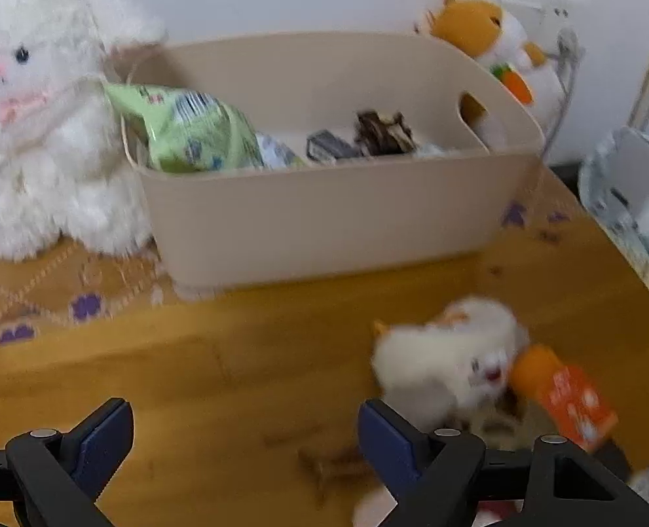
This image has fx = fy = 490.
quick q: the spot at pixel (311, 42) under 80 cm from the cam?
yes
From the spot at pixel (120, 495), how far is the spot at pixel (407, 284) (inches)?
roughly 10.5 in
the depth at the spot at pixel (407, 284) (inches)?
roughly 15.6 in
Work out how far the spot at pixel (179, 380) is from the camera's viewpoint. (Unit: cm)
roughly 31.9 cm
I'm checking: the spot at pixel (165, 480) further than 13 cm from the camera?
yes
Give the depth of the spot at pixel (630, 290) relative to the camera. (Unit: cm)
roughly 41.8 cm
